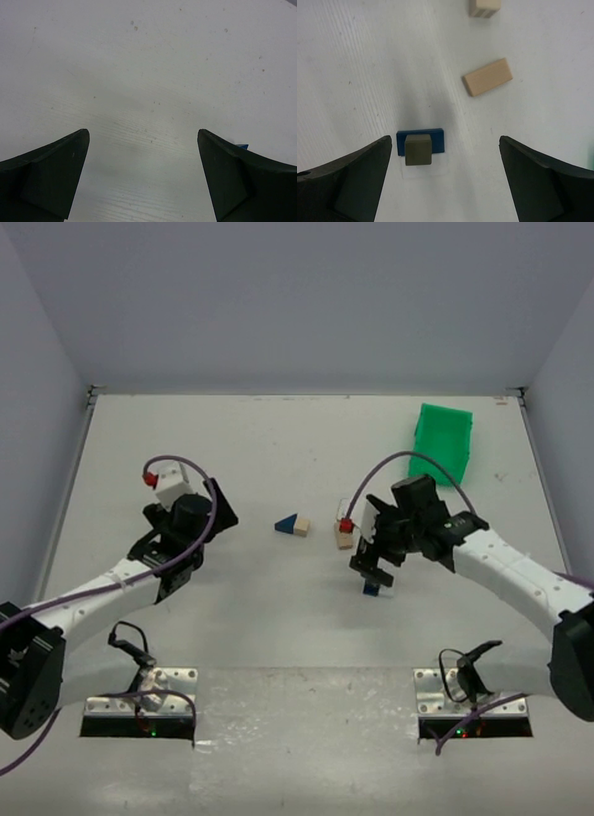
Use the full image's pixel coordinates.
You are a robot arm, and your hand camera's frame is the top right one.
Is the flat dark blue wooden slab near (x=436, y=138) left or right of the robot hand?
I'm going with left.
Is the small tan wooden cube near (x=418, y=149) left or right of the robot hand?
I'm going with left.
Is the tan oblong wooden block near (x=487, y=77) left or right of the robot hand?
I'm going with right.
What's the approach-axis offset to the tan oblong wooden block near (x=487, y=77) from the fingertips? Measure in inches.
It's 3.9 inches.
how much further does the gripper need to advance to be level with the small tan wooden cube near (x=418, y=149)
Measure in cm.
About 1.3 centimetres along the axis.
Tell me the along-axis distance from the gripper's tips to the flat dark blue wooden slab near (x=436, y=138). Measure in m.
0.040 metres ahead.
